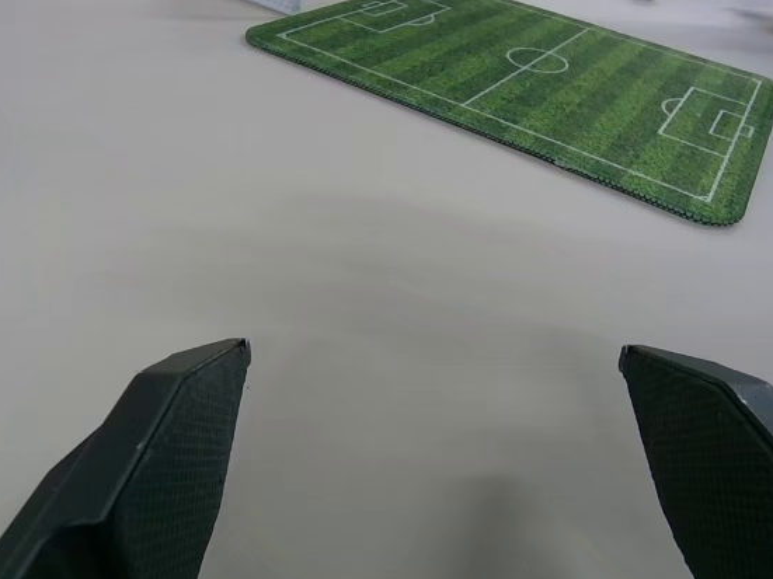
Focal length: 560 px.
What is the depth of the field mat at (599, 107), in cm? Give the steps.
Real size ~ 23.5 cm
Opposite edges: (303, 12), (760, 159)
Size in the image = sqrt((760 - 303)**2 + (159 - 12)**2) = 480 px
Depth = focal length * real size / size in the image = 560 * 23.5 / 480 = 27.4 cm
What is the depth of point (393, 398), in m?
0.12
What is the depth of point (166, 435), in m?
0.07
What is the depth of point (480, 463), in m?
0.11
